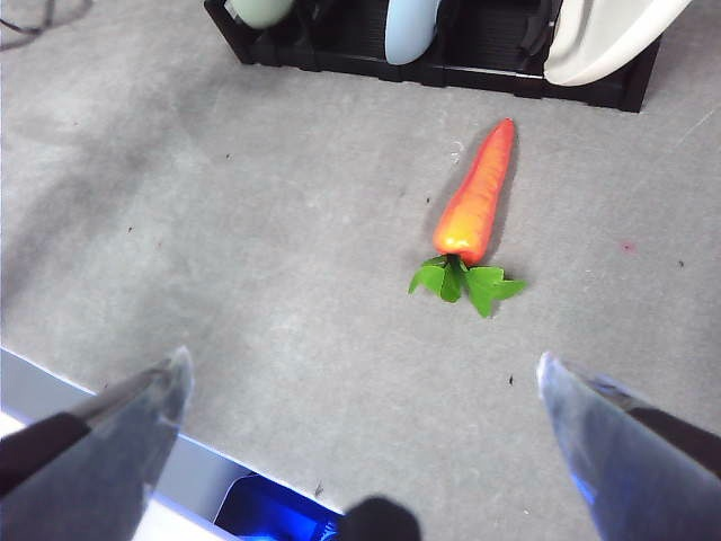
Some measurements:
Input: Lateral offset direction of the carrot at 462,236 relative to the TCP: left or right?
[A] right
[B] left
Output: [A] right
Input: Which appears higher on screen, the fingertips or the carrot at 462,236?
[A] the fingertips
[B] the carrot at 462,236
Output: [B] the carrot at 462,236
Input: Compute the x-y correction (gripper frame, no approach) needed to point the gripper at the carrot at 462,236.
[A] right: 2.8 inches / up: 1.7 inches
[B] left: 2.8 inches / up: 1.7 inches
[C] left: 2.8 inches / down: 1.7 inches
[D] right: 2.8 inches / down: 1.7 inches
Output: [D] right: 2.8 inches / down: 1.7 inches
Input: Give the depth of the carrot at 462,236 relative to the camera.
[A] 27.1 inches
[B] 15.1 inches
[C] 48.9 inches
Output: [B] 15.1 inches
